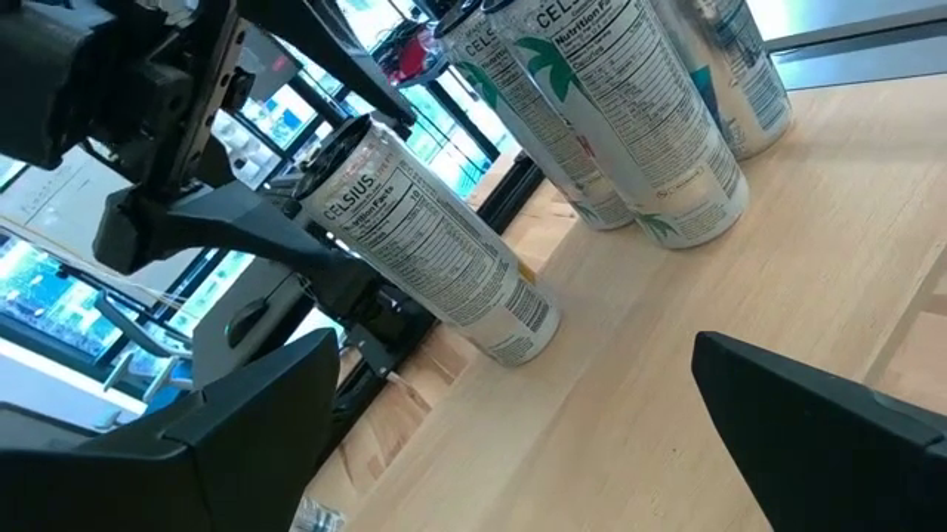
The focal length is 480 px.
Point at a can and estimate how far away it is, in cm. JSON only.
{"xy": [370, 192], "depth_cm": 21.2}
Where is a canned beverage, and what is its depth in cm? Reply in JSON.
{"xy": [478, 53], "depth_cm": 23.6}
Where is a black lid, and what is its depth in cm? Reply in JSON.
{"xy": [344, 141], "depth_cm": 22.3}
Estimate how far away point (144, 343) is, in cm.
258.9
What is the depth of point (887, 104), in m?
0.23
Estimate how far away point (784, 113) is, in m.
0.26
